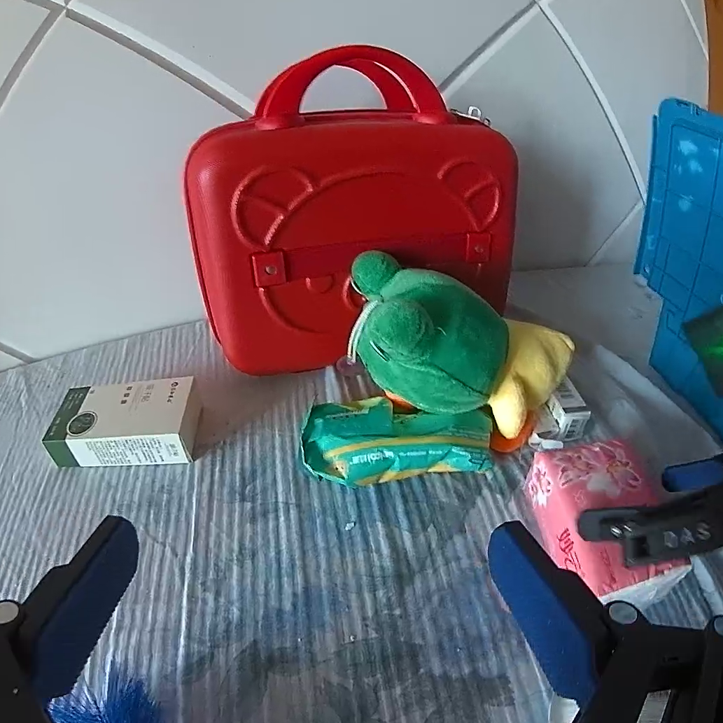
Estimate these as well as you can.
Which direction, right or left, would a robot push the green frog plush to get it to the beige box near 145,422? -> Left.
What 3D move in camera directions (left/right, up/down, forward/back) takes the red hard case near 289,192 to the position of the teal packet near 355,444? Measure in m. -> 0.046 m right, 0.184 m down, 0.001 m back.
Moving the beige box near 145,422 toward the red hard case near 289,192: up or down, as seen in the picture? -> Up.
